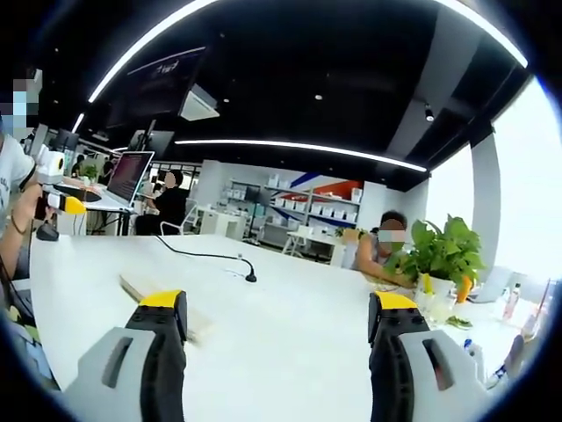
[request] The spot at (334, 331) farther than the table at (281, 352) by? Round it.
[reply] 0.09 m
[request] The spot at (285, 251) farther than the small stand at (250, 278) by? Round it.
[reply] 2.76 m
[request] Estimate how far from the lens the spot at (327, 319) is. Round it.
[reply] 0.39 m
